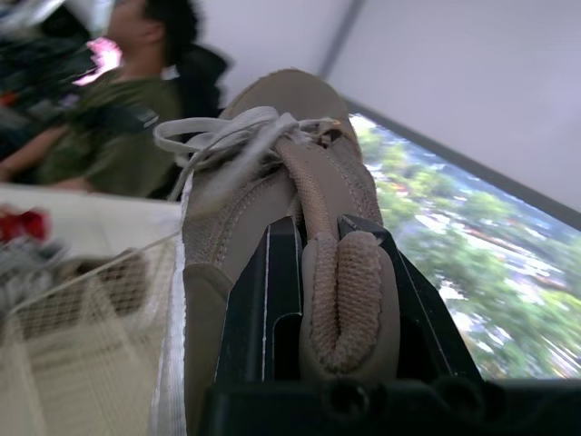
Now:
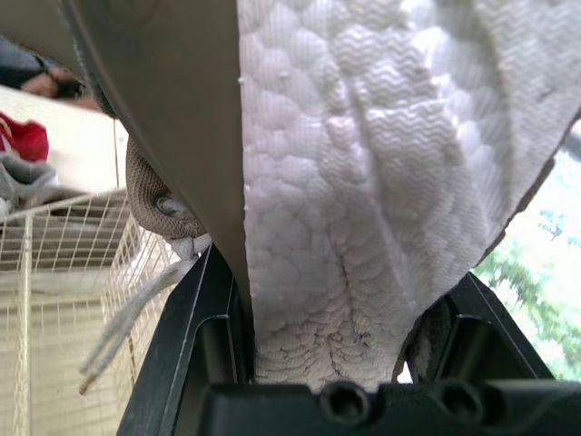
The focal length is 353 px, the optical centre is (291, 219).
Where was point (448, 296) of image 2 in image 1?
on the gripper
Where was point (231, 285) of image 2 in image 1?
on the gripper
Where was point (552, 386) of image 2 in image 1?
on the gripper
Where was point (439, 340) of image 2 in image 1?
on the gripper
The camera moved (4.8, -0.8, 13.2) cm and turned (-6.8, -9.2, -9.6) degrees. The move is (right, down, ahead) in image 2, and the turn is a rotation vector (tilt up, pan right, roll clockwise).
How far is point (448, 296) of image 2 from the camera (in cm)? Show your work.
In image 1: it moves with the camera, so can't triangulate
Estimated depth ≈ 6.5 cm
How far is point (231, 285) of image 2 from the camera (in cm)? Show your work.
In image 1: it moves with the camera, so can't triangulate
Estimated depth ≈ 6.6 cm
